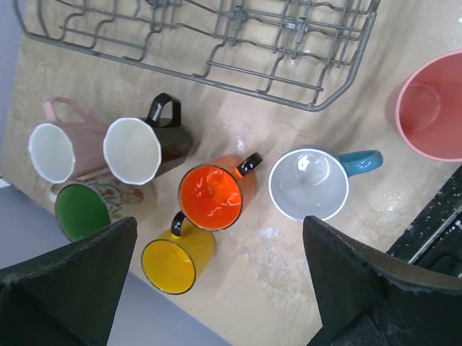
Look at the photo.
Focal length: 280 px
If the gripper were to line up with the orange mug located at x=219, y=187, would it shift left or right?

left

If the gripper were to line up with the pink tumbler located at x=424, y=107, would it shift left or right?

right

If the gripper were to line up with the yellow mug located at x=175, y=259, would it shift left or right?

left

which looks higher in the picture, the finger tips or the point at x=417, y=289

the finger tips

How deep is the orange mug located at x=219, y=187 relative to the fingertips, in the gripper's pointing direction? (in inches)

around 7.8 inches

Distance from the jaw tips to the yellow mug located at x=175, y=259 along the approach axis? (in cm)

around 11.0 centimeters

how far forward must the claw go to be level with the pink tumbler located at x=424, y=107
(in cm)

around 20.1 centimeters

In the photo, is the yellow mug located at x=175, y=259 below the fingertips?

yes

